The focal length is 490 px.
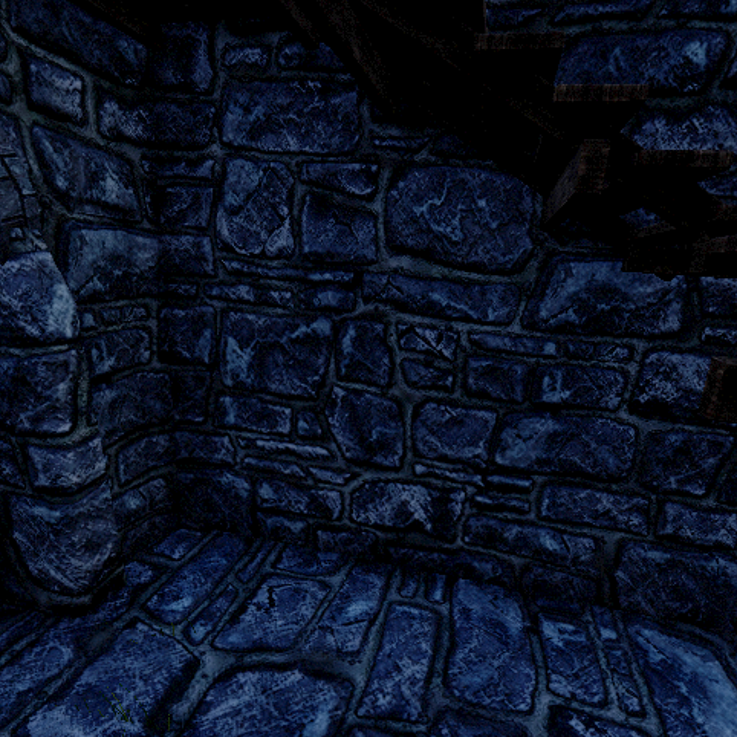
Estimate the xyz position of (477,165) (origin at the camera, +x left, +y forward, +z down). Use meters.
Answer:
(-0.86, 3.98, -1.55)

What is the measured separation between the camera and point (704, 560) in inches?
159

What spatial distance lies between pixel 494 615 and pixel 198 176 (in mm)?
4738

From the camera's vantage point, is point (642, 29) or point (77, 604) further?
point (77, 604)

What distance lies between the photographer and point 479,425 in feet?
14.2

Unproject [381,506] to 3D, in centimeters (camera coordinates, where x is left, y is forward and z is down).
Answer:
(-13, 474, 139)

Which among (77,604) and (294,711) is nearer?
(294,711)

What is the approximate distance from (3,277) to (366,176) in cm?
272

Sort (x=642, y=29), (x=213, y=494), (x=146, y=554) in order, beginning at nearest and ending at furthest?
(x=642, y=29), (x=146, y=554), (x=213, y=494)

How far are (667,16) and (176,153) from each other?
3872 millimetres

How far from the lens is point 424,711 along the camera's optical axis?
316 cm

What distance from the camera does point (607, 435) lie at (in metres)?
4.07

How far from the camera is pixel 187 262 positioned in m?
4.74

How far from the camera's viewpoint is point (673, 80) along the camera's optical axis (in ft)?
11.7

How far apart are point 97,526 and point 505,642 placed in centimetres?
350

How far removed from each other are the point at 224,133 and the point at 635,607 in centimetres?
561

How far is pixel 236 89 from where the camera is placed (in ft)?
14.3

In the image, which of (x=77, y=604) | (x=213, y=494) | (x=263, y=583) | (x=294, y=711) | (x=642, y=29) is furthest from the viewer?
(x=213, y=494)

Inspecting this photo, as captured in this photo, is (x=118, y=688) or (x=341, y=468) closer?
(x=118, y=688)

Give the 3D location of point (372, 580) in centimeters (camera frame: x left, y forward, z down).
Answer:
(-4, 457, 207)

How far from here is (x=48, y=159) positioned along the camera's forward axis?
3637mm

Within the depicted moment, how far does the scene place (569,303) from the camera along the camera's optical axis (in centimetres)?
398

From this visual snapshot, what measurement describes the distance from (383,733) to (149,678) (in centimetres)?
172
